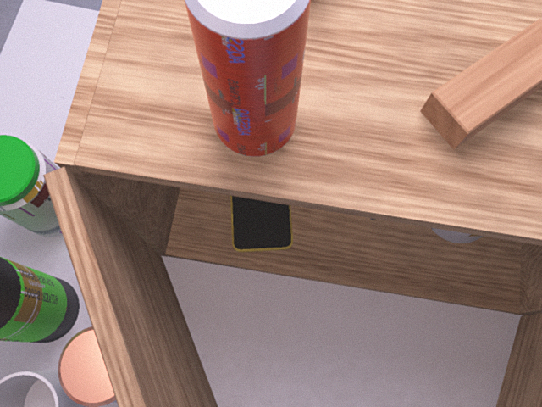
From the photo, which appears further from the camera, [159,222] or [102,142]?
[159,222]

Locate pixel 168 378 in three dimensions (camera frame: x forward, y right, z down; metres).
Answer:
(0.374, -0.075, 0.127)

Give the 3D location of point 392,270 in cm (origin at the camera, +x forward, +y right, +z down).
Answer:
(61.0, 14.4, 8.0)

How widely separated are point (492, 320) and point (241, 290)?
298mm

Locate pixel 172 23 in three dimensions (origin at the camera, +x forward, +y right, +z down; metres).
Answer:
(0.354, -0.068, -0.124)

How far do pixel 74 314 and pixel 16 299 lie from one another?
5.62 inches

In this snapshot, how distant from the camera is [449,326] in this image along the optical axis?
0.605 meters

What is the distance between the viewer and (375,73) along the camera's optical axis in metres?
0.344

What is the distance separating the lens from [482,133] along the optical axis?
1.090 ft

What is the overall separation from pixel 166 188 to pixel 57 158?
24.5 cm

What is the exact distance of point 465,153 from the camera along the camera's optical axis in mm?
328

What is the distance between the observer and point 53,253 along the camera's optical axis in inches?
24.68

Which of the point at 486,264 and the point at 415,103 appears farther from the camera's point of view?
the point at 486,264

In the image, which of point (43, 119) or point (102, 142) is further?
point (43, 119)

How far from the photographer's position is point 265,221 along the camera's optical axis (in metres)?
0.618

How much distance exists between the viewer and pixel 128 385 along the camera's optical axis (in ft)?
0.945

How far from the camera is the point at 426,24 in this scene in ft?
1.165

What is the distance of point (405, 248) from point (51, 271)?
42.6cm

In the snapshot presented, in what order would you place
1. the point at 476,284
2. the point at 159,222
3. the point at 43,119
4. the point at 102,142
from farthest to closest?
the point at 43,119 > the point at 476,284 > the point at 159,222 > the point at 102,142

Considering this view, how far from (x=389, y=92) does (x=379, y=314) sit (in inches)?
13.40

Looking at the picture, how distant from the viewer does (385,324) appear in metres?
0.605

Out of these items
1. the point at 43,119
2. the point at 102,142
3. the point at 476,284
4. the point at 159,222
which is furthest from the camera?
the point at 43,119

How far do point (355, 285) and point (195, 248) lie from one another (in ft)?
0.638
